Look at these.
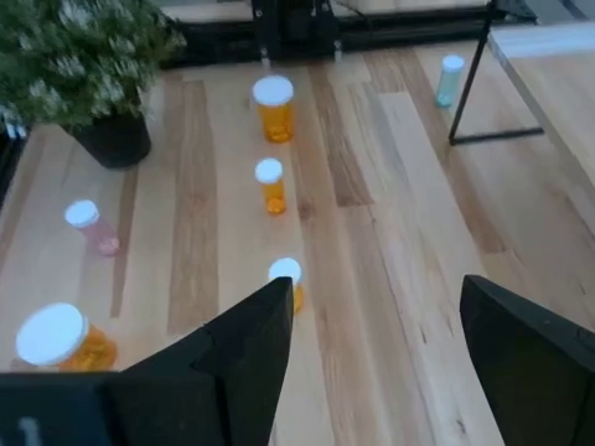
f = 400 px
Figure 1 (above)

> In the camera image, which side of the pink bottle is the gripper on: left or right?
right
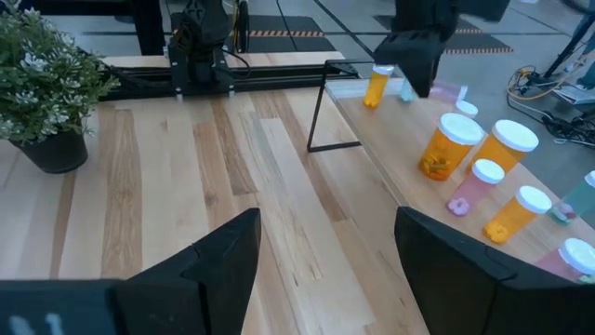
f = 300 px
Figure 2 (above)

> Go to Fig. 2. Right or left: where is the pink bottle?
right
